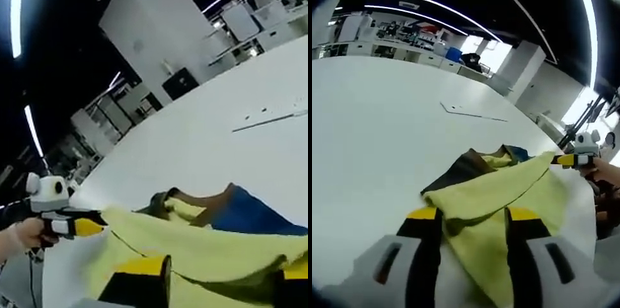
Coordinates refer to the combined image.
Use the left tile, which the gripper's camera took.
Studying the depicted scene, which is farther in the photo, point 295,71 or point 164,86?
point 164,86

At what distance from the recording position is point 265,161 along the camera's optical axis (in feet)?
0.739

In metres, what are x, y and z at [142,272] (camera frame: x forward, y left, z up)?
(0.086, 0.008, -0.052)

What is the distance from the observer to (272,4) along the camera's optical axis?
1.434 m

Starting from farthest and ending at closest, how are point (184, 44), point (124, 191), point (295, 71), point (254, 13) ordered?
1. point (184, 44)
2. point (254, 13)
3. point (124, 191)
4. point (295, 71)

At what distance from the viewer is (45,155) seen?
564.2cm

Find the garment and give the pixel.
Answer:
(217,252)

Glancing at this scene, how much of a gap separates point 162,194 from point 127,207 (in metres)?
0.157

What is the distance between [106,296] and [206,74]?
2.749m

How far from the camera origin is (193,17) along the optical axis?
100.99 inches

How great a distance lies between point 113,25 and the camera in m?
2.877

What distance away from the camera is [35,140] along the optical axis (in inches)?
215.71

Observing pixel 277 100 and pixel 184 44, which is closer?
pixel 277 100

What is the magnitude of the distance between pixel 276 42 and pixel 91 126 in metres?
5.353

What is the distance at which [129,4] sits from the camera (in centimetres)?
242.5

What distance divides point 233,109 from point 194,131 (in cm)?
11.5

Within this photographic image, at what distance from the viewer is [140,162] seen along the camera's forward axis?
2.230 ft

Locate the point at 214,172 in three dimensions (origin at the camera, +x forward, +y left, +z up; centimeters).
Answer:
(29.6, -8.6, -2.7)
